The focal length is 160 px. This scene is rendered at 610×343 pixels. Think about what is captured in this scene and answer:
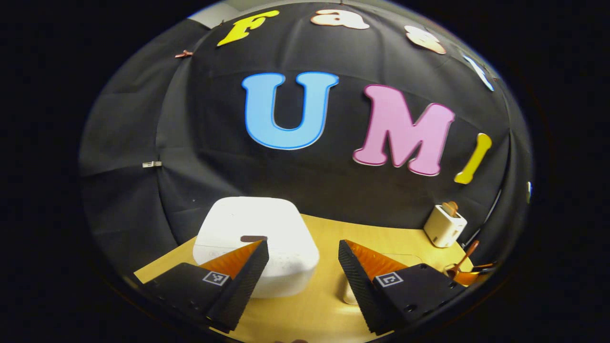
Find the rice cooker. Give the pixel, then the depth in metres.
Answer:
[254,219], 0.314 metres

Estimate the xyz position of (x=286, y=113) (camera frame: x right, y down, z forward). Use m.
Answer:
(-0.063, -0.235, 0.461)

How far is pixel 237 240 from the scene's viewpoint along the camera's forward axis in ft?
0.772

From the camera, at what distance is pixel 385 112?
1.268ft

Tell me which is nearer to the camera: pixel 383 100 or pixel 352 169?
pixel 383 100

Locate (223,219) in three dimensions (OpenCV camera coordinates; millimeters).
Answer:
(-179, 107, 288)

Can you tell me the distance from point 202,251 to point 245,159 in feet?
1.508

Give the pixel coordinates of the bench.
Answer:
[305,305]

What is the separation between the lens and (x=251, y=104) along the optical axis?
463 mm

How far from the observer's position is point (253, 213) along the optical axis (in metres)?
0.336

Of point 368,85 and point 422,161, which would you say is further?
point 422,161

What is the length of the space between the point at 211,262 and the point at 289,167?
0.489 m

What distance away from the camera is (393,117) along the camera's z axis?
38.6 centimetres

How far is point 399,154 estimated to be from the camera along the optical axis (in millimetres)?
440

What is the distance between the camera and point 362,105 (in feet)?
1.308

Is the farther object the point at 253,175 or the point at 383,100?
the point at 253,175

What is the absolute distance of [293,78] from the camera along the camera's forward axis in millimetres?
400

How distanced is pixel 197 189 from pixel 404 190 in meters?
0.949

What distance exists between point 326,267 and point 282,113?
0.574 metres
